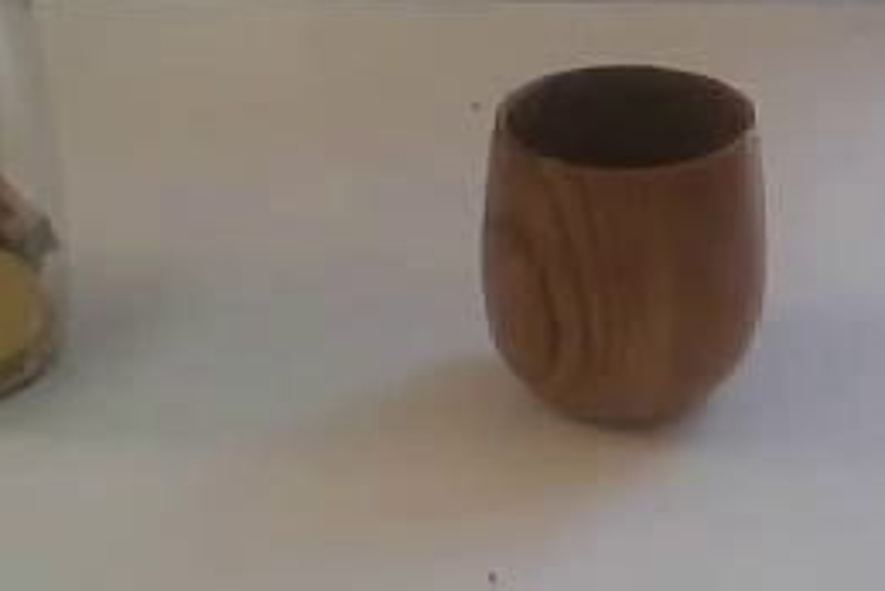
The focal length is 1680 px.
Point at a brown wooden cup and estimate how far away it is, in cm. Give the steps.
Position in the image: (620, 244)
Endpoints: (625, 66), (625, 428)
Apparent size = 428 - 66 = 362 px
True size ~ 9.5 cm
Distance from the camera = focal length * true size / apparent size = 1680 * 9.5 / 362 = 44.1 cm
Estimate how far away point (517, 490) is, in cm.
43.1
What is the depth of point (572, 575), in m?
0.402
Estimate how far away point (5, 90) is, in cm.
43.4
